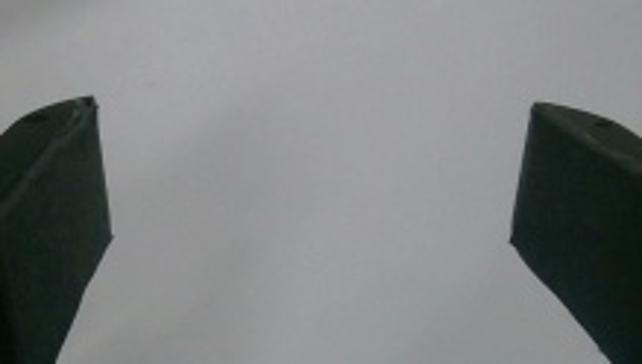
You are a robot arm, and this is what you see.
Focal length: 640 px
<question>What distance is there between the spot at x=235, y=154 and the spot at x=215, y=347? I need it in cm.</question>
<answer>5.7</answer>
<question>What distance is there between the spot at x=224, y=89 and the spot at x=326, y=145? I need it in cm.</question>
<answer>3.7</answer>
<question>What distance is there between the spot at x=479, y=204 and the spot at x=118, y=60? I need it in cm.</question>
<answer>12.4</answer>
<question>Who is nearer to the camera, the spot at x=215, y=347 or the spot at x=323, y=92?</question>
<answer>spot at x=215, y=347</answer>
